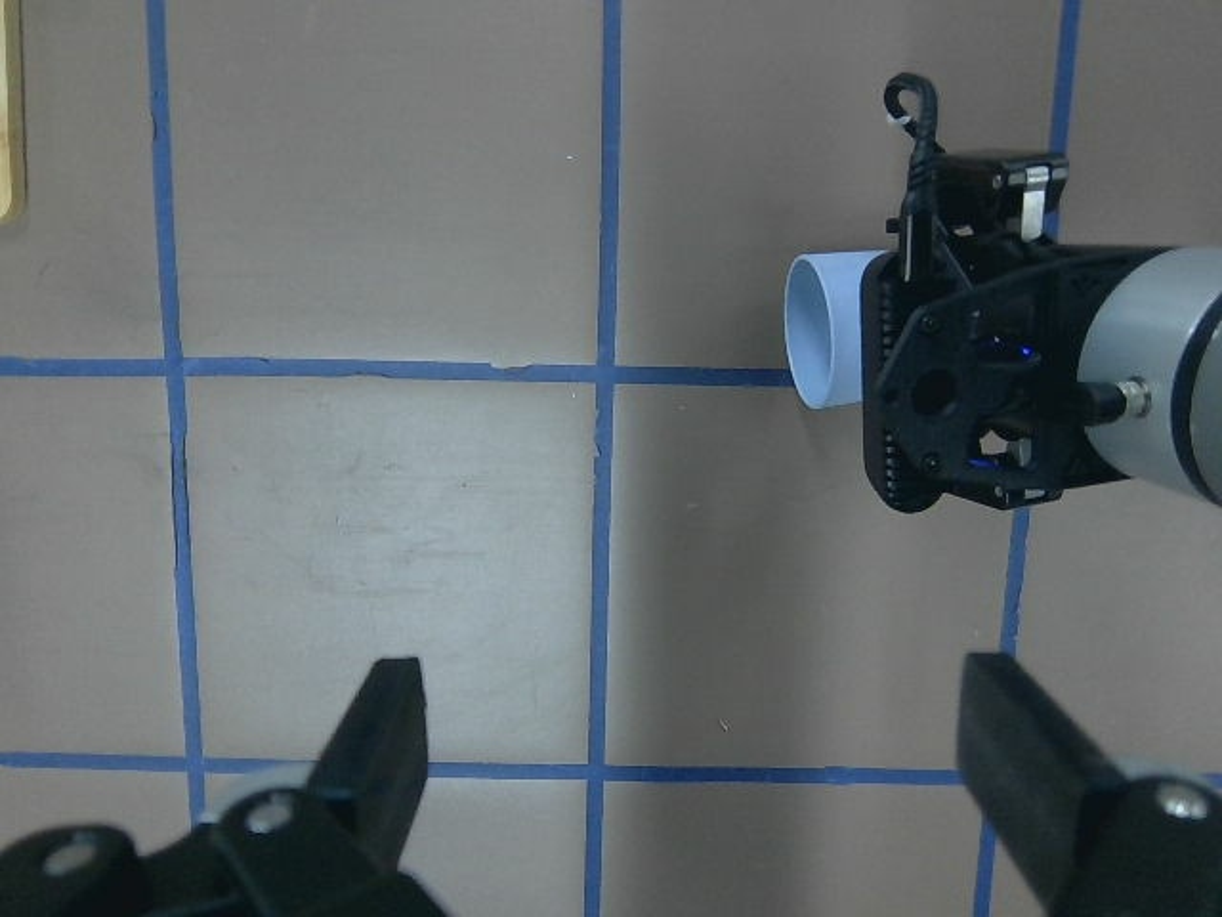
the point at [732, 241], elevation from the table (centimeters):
0.0
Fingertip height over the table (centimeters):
34.4
